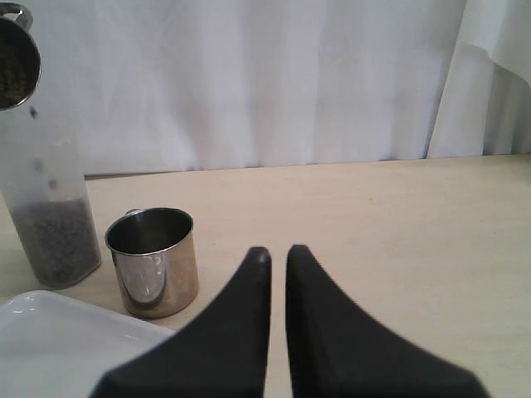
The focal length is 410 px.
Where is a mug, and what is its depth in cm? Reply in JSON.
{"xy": [150, 242], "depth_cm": 44.2}
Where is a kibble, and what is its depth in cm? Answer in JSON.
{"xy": [56, 230], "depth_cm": 41.8}
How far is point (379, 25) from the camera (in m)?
0.631
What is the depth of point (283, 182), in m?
0.675
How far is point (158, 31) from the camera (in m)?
0.616
